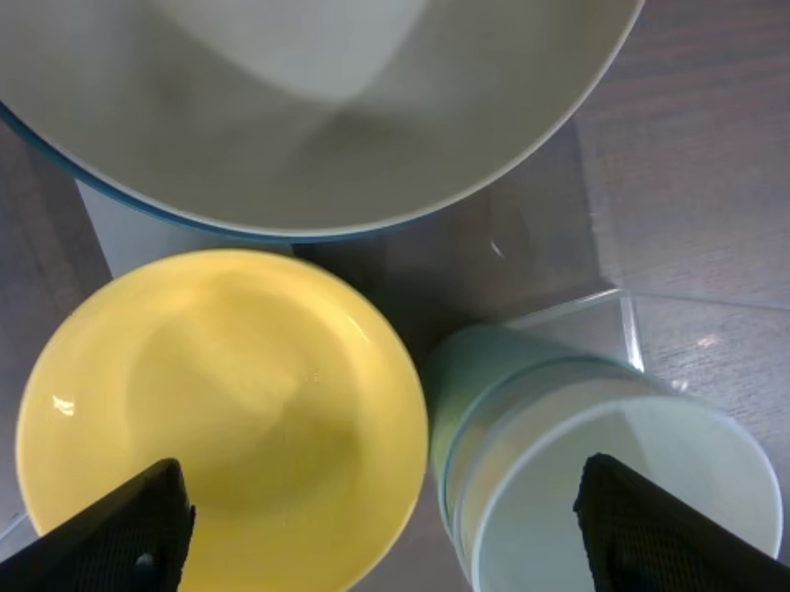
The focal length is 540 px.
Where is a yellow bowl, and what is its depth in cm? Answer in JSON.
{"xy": [226, 364], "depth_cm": 19.1}
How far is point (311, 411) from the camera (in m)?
0.195
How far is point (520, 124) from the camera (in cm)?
15.6
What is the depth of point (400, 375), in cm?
17.0
